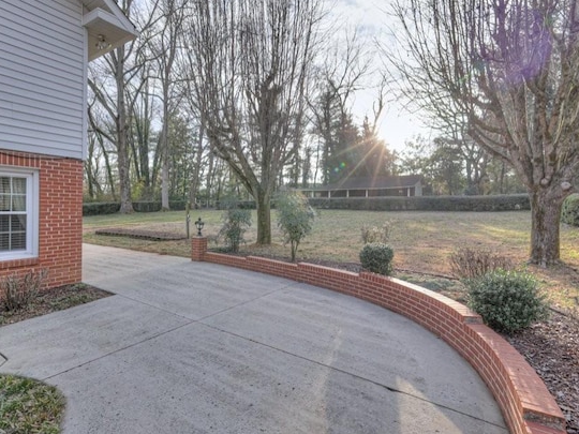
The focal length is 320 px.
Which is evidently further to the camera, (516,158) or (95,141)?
(95,141)

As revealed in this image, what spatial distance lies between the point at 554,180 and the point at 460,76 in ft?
9.27

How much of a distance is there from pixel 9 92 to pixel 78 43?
151cm

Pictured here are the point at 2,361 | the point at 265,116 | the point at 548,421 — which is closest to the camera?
the point at 548,421

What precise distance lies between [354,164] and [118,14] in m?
32.2

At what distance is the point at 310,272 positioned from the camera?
19.5 ft

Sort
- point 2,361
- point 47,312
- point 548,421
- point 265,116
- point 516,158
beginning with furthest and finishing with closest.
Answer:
point 265,116, point 516,158, point 47,312, point 2,361, point 548,421

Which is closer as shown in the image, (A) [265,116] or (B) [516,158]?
(B) [516,158]

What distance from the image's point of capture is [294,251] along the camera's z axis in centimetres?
728

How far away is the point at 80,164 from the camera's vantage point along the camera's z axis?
17.8 ft

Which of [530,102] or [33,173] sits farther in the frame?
[530,102]

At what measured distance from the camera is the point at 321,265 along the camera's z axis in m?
6.57

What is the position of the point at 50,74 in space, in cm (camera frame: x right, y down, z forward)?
(-385, -230, 494)

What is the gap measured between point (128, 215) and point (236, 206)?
16821 mm

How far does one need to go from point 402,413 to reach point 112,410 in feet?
7.00

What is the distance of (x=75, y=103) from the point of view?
17.2ft

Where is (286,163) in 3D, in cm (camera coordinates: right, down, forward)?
(-10, -166, 996)

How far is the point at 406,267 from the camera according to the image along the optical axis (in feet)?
22.4

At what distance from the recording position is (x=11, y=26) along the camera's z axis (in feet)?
14.8

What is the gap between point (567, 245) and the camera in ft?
28.4

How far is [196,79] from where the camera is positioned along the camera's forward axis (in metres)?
8.67

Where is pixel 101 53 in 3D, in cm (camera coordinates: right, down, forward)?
(-398, -346, 654)

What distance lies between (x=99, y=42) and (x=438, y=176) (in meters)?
35.3
